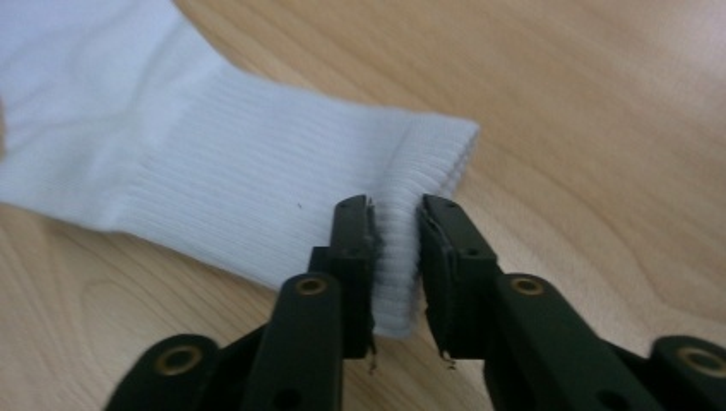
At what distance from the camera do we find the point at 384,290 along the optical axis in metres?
0.089

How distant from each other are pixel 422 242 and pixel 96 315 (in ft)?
0.382

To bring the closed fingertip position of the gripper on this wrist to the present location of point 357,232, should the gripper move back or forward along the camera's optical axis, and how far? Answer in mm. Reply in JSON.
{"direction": "back", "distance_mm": 30}

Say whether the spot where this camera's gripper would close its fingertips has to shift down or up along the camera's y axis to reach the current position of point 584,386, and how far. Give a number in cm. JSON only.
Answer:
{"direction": "down", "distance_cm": 1.7}

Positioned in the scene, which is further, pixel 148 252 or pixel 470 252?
pixel 148 252

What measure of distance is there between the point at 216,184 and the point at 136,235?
0.126ft

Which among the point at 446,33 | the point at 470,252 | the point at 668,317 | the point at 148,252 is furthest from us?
the point at 446,33

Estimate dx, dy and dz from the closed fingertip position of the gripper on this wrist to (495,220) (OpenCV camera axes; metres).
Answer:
(0.037, -0.001, 0.015)

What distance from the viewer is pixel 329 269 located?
7.4 cm

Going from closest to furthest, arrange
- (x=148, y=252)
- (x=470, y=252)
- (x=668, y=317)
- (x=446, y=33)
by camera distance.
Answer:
(x=470, y=252)
(x=668, y=317)
(x=148, y=252)
(x=446, y=33)

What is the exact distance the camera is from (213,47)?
0.159 meters

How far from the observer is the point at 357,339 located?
0.250 ft

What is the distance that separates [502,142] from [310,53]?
8.7 cm

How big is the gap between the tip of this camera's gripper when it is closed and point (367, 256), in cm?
3.9

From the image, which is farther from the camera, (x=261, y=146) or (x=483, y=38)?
(x=483, y=38)

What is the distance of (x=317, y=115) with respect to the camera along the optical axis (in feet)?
0.451

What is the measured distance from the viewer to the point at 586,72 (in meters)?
0.144

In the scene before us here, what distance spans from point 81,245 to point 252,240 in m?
0.075

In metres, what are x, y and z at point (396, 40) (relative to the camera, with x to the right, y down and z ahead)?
(0.014, -0.069, 0.156)

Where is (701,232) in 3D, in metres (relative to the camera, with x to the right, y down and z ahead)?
(0.111, 0.009, 0.121)

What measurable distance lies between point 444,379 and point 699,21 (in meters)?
0.171

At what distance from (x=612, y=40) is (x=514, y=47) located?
0.126 feet

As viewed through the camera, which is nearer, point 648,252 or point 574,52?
point 648,252

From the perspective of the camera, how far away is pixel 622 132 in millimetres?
134

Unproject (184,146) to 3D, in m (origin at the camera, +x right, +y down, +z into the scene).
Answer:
(-0.065, -0.021, 0.136)

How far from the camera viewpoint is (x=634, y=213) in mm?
124

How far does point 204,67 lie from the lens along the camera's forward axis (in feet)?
0.499
